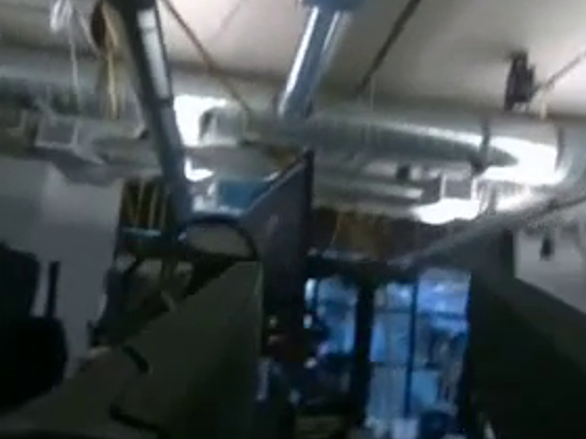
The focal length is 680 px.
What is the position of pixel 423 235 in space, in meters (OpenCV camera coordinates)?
(1.023, 0.116, 5.281)

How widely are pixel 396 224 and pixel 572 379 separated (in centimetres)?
525.8

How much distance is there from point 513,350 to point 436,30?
12.789 ft

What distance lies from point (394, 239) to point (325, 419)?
4798 mm

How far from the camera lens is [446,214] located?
5.334 metres

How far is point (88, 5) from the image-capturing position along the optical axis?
391.9 cm

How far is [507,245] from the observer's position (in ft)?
17.390

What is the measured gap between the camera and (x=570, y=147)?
4527 mm

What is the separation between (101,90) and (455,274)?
291.0cm

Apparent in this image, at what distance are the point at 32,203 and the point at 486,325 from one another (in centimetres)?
550.8

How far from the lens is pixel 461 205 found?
17.533 ft

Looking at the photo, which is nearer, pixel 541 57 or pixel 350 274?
pixel 350 274

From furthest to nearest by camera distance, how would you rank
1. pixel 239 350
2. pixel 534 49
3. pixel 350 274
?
1. pixel 534 49
2. pixel 350 274
3. pixel 239 350

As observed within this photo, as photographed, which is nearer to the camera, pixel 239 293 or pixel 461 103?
pixel 239 293

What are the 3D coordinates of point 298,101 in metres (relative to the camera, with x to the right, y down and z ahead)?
(0.038, -0.766, 4.350)

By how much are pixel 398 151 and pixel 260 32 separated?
4.666 feet

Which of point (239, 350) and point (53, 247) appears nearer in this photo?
point (239, 350)

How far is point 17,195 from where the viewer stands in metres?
5.225

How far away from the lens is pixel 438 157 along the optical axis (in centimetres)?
481.8

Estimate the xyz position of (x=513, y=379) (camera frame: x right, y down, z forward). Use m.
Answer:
(0.028, 0.020, 0.088)

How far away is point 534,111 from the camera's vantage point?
14.963ft

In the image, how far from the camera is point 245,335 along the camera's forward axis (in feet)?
0.304

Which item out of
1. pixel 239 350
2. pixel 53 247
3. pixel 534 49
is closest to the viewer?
pixel 239 350
